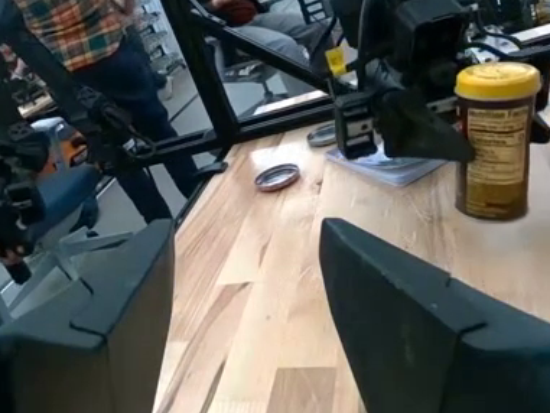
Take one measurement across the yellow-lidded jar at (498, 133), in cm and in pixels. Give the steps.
Physical size ≈ 11.2 cm
Opposite edges: (498, 62), (498, 218)
Size in the image = 218 - 62 = 156 px
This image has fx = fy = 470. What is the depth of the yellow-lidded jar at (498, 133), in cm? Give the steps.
Distance = focal length · physical size / size in the image = 470 · 11.2 / 156 = 33.7 cm
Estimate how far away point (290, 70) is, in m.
0.735
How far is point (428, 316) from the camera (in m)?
0.065
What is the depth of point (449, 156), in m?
0.342
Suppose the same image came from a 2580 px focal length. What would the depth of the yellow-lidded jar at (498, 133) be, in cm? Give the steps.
Distance = focal length · physical size / size in the image = 2580 · 11.2 / 156 = 185.2 cm
